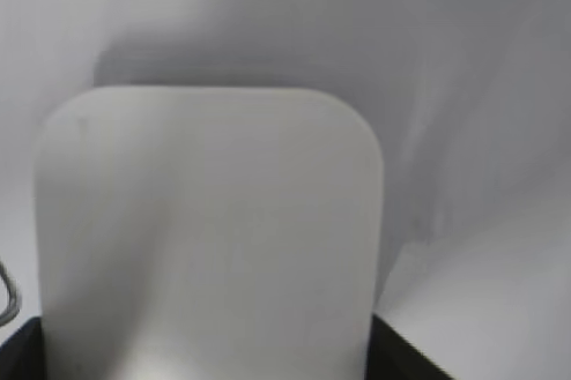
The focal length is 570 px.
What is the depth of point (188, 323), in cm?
10.3
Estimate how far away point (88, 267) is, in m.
0.102
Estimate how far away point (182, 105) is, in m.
0.094
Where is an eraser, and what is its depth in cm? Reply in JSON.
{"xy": [206, 243], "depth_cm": 9.9}
